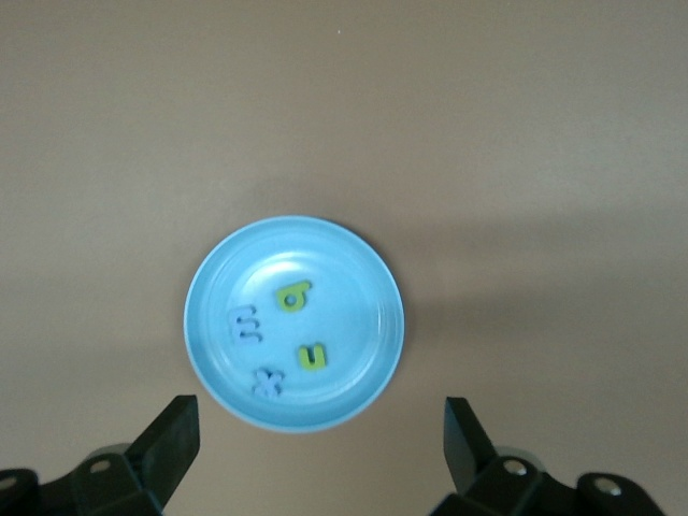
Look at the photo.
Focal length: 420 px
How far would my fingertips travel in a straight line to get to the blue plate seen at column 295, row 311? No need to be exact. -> around 9 inches
